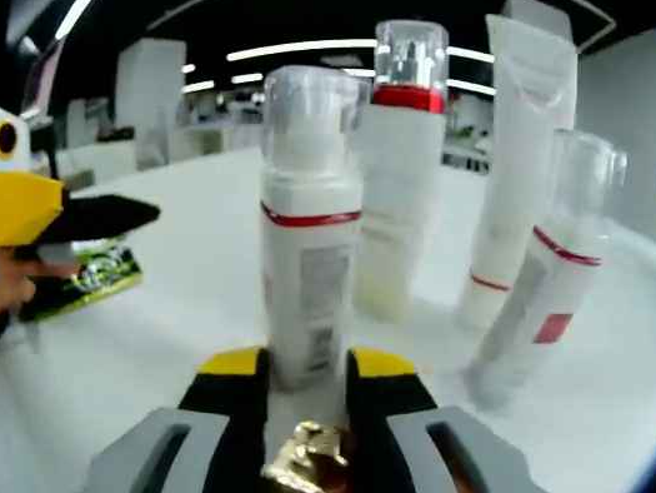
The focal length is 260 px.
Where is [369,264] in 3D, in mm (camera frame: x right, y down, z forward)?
(23, 10, 145)

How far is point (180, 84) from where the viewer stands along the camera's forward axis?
324.3 centimetres

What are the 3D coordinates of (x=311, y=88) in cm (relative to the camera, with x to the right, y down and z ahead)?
(-0.4, -4.2, 6.1)

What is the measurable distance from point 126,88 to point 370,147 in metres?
4.626

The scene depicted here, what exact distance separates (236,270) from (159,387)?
10.8 cm

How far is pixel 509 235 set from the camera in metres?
0.120

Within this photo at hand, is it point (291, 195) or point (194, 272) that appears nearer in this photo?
point (291, 195)

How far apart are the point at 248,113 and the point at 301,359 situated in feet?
16.266

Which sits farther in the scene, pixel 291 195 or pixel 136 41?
pixel 136 41

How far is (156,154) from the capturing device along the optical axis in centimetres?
297.4

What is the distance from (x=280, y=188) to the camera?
6.8 centimetres

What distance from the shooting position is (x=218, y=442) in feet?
0.157

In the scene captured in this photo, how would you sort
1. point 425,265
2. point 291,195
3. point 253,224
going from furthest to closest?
point 253,224
point 425,265
point 291,195

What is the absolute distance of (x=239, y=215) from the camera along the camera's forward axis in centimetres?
28.7

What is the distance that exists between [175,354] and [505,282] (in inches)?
7.31

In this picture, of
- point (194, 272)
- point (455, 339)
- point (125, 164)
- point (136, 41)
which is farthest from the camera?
point (136, 41)

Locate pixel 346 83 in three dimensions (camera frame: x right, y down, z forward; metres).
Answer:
(0.006, -0.045, 0.064)

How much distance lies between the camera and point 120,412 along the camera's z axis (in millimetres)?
75

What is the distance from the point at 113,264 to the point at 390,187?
217 mm

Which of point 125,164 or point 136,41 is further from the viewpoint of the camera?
point 136,41

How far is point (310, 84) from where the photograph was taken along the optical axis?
0.199 feet

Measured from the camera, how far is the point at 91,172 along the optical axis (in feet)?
4.144

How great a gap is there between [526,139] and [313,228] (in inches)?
4.63
